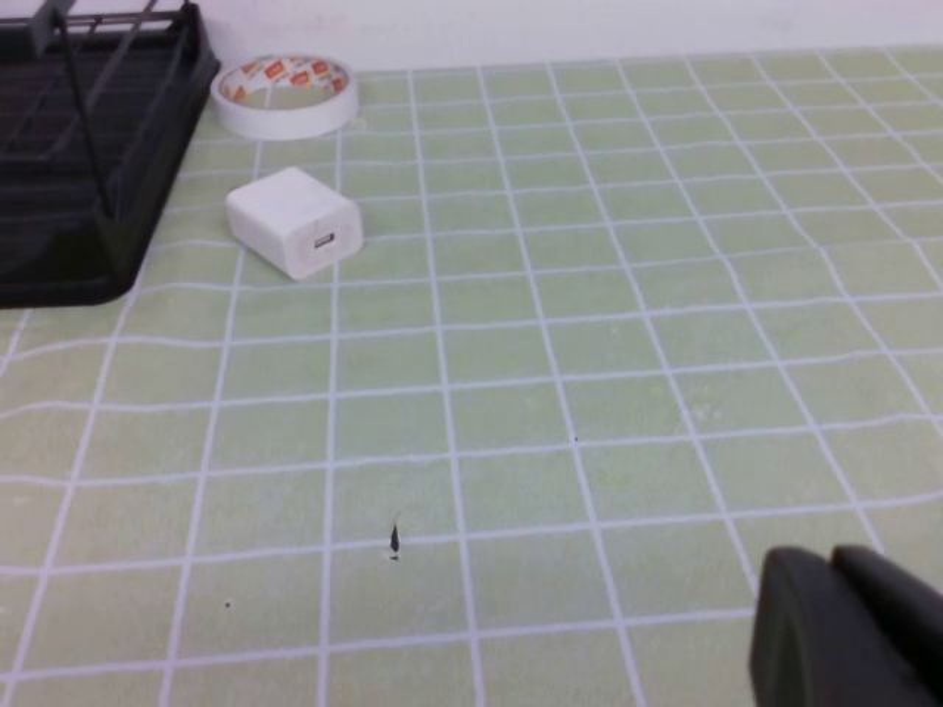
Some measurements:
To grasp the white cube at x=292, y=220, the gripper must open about 6.2 cm.
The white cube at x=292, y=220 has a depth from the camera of 42.6 cm.
